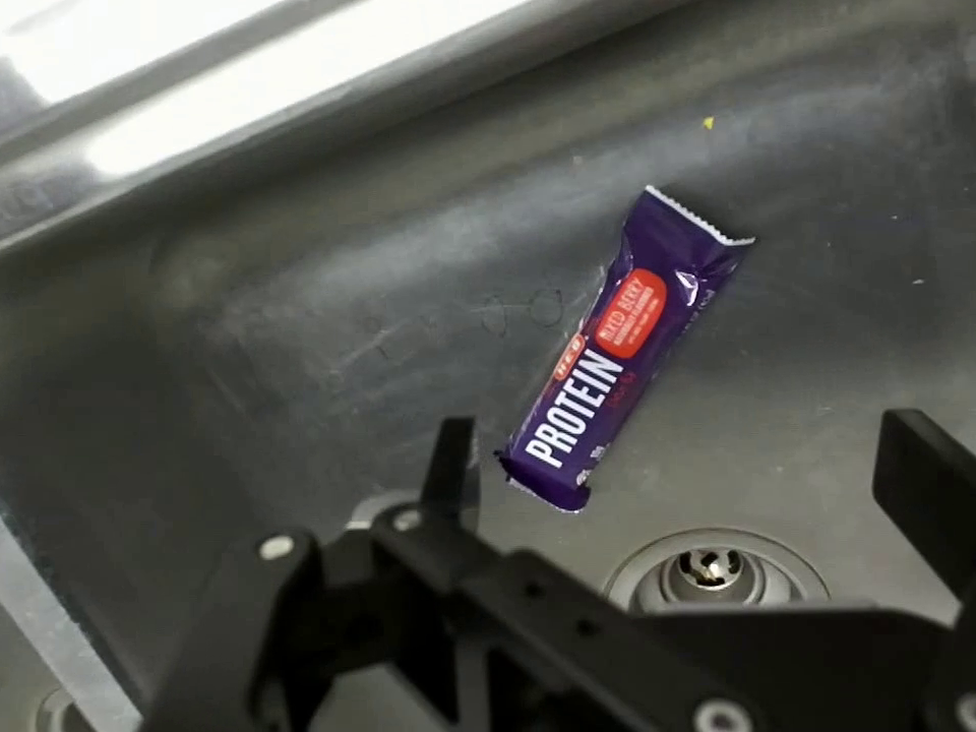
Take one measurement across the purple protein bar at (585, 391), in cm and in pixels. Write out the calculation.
Physical span ~ 14.0 cm
Opposite edges: (524, 488), (698, 216)
Span in the image = sqrt((698 - 524)**2 + (488 - 216)**2) = 323 px
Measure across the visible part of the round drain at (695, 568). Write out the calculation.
Physical span ~ 9.2 cm
Opposite edges: (613, 574), (807, 562)
Span in the image = sqrt((807 - 613)**2 + (574 - 562)**2) = 194 px
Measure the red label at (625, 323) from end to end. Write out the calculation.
Physical span ~ 3.6 cm
Opposite edges: (609, 352), (656, 274)
Span in the image = sqrt((656 - 609)**2 + (352 - 274)**2) = 91 px
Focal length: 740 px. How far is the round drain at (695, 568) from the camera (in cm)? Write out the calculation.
Distance from the camera = focal length * physical span / span in the image = 740 * 9.2 / 194 = 35.1 cm
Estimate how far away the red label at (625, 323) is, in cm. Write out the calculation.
Distance from the camera = focal length * physical span / span in the image = 740 * 3.6 / 91 = 29.3 cm
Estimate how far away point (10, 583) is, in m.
0.24
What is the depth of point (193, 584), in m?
0.29
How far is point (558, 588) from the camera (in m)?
0.09
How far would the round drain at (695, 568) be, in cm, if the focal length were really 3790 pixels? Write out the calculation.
Distance from the camera = focal length * physical span / span in the image = 3790 * 9.2 / 194 = 179.7 cm
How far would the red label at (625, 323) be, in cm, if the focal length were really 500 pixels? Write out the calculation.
Distance from the camera = focal length * physical span / span in the image = 500 * 3.6 / 91 = 19.8 cm
